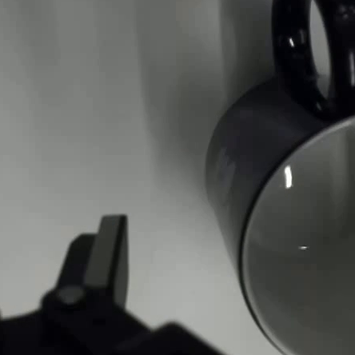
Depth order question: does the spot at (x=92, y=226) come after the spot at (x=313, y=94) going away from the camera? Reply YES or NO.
YES.
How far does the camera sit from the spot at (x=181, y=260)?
0.276 m.
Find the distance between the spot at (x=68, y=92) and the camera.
0.253 m.
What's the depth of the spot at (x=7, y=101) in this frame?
0.252 m.
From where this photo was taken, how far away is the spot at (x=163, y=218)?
0.270 m.
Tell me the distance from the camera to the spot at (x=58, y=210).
0.266 m.
